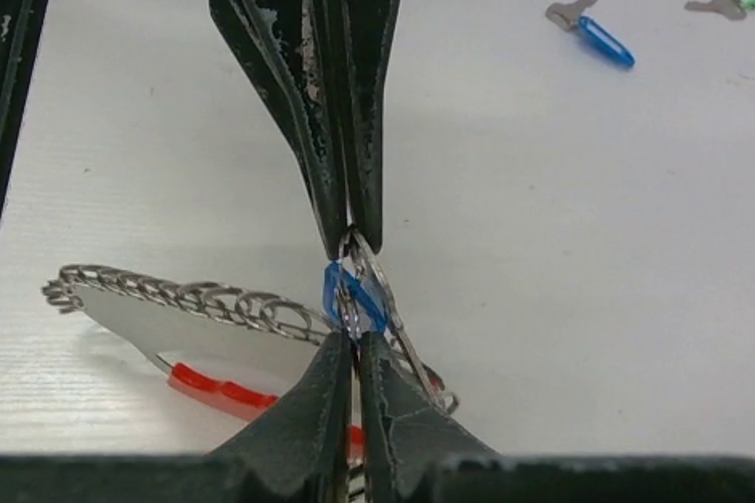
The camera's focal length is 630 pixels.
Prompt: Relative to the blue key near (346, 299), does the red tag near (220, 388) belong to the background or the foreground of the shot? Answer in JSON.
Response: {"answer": "the background"}

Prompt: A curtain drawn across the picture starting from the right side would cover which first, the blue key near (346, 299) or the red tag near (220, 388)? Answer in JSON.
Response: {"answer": "the blue key"}

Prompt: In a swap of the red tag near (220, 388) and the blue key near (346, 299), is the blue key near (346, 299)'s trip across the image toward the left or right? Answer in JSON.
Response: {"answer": "left"}

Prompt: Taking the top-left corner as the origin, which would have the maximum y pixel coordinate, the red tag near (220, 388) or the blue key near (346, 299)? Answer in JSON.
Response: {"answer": "the red tag"}

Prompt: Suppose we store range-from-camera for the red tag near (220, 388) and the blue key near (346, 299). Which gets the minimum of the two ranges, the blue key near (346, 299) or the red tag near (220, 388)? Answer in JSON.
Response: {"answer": "the blue key"}

